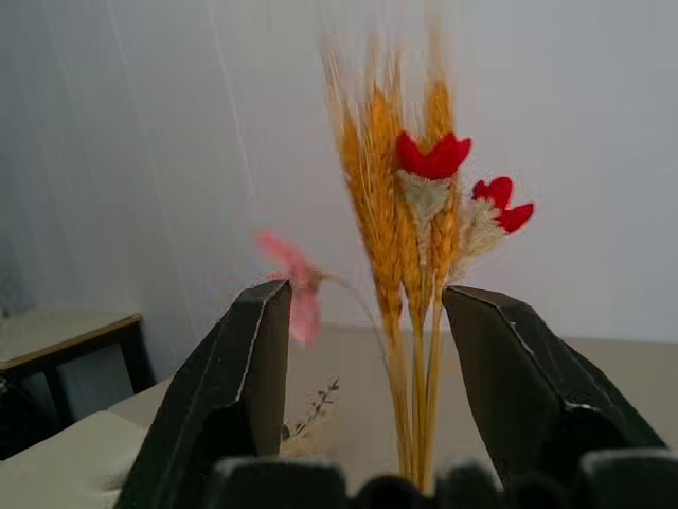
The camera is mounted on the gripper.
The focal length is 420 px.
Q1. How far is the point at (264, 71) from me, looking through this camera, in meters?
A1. Roughly 0.795 m from the viewpoint.

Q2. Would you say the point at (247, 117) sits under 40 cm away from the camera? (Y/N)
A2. N

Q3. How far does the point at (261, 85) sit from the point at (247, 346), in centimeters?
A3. Close to 82.3 cm.

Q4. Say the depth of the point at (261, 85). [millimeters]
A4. Roughly 807 mm from the viewpoint.

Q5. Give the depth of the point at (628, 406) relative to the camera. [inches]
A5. Close to 2.5 in.

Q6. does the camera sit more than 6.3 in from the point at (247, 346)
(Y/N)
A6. N

